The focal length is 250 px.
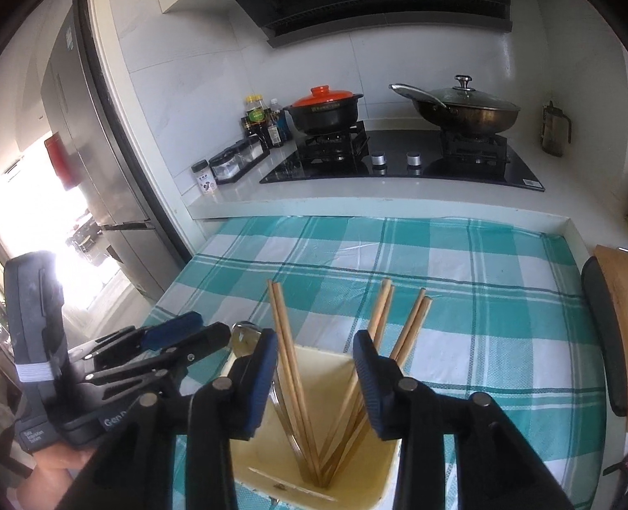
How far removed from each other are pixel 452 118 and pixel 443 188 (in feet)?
0.635

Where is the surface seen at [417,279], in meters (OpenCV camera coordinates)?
(0.164, 0.038, 0.379)

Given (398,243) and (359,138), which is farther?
(359,138)

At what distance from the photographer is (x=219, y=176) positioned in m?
0.763

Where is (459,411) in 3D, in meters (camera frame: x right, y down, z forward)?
(0.048, 0.051, 0.061)

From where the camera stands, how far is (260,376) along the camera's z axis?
0.084m

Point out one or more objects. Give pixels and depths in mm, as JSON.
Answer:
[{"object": "spoon bowl", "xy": [244, 337], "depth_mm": 204}, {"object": "lidded wok", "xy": [466, 106], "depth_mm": 417}, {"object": "orange lid", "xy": [323, 96], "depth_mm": 625}, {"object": "wooden chopsticks", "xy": [295, 378], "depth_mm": 201}]

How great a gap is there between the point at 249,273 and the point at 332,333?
0.224 metres

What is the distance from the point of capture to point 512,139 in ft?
2.083

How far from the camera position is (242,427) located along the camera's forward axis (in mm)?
62

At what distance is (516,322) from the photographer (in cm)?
26.7

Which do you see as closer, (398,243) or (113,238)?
(398,243)

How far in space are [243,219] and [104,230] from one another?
1.150 metres

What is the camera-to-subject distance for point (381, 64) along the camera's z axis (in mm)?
718

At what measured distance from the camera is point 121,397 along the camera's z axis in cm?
7.8

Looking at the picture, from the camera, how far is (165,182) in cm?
64.9

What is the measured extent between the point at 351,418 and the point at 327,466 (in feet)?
0.246

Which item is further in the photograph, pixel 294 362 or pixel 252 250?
pixel 252 250
